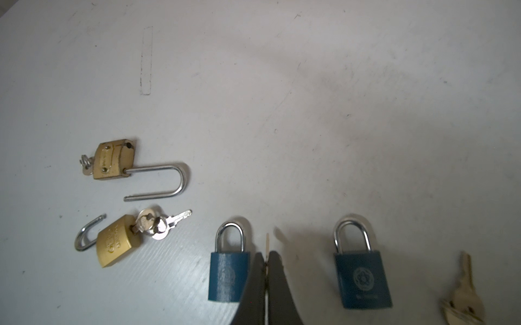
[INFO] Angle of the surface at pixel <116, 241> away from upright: 86 degrees
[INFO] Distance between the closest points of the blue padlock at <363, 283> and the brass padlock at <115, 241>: 9.9 cm
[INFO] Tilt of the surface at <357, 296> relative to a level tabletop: 3 degrees
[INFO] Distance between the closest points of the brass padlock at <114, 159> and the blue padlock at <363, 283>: 11.8 cm
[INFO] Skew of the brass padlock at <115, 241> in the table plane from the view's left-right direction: 9 degrees
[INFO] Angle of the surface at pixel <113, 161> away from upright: 83 degrees
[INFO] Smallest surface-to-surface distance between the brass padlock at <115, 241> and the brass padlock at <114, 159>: 1.0 cm
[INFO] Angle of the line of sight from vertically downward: 21 degrees
